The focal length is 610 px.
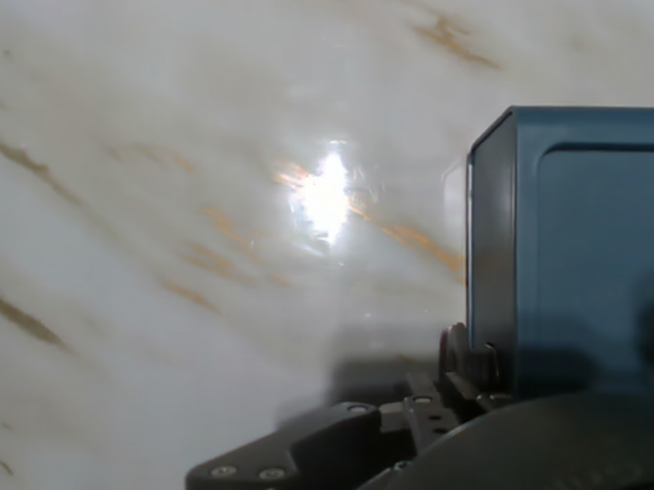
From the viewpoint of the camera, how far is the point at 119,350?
11.42 inches

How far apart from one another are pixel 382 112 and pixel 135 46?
123mm

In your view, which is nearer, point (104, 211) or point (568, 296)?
point (568, 296)

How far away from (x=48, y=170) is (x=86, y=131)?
2.6 cm

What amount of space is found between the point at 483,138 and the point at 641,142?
65mm

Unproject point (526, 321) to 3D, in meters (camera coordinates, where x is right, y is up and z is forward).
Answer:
(0.069, -0.026, 0.211)

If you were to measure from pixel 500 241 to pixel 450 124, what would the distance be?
8.5 cm

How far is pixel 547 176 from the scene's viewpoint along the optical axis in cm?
21.4

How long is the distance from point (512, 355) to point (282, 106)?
0.522 feet

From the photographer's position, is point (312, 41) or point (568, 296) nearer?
point (568, 296)

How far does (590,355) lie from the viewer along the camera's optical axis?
0.698ft

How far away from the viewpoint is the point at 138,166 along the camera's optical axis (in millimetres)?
295

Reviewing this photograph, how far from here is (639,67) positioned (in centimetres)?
29.6

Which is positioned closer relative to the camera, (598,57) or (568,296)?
(568,296)

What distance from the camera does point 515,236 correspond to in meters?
0.212

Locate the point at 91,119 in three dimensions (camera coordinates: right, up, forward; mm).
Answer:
(-112, 60, 297)

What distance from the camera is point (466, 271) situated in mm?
292

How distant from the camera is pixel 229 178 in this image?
0.295 m

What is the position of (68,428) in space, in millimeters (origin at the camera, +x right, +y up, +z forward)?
(-120, -85, 288)

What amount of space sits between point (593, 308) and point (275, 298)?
14.0 cm

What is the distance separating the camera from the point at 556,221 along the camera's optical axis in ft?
0.702
